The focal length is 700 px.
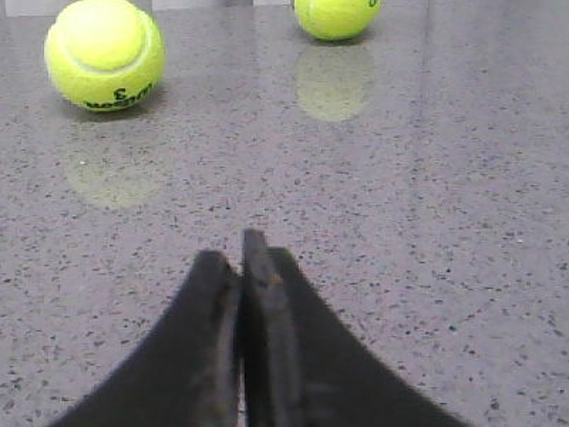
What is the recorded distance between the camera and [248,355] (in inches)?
4.36

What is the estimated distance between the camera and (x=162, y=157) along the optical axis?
1.148 ft

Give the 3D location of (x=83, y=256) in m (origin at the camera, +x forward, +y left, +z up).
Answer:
(0.275, 0.079, -0.017)

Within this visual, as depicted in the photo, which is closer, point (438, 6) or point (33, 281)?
point (33, 281)

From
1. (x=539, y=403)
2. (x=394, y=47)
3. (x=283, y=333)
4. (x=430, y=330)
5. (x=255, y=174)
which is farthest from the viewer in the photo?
(x=394, y=47)

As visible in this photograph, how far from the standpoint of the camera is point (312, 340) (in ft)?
0.287

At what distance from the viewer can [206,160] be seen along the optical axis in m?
0.347

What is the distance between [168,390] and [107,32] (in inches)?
12.81

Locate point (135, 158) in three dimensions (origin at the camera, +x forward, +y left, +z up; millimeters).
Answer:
(351, 76, 28)

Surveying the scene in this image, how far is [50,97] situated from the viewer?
0.427 m

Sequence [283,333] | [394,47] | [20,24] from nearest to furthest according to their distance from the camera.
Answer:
1. [283,333]
2. [394,47]
3. [20,24]

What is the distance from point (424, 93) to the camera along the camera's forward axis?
1.378ft

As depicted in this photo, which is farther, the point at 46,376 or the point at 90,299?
the point at 90,299

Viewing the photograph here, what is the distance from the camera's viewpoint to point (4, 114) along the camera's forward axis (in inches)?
15.96

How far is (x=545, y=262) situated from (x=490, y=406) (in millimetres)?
80

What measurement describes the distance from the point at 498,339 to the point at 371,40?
0.332 m

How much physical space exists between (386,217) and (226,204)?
6.9 centimetres

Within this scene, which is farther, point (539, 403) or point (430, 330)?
point (430, 330)

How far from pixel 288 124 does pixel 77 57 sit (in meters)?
0.121

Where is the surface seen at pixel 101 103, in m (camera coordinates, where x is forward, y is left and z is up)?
(0.385, 0.103, 0.062)

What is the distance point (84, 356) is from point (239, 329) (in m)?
0.133

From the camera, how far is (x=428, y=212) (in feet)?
0.983

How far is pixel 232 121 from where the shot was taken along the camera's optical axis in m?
0.390
